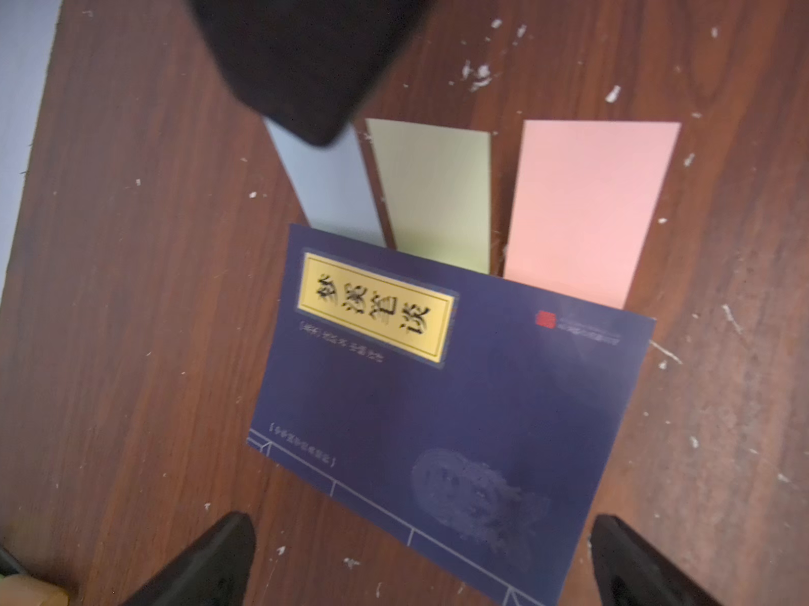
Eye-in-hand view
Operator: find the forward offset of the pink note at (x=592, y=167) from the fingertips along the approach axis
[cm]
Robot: ~10.2 cm.
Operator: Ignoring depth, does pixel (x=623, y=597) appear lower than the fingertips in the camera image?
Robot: Yes.
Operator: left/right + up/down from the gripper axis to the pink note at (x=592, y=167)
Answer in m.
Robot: Right 0.076 m, up 0.076 m.
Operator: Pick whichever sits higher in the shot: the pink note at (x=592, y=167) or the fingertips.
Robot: The pink note at (x=592, y=167).
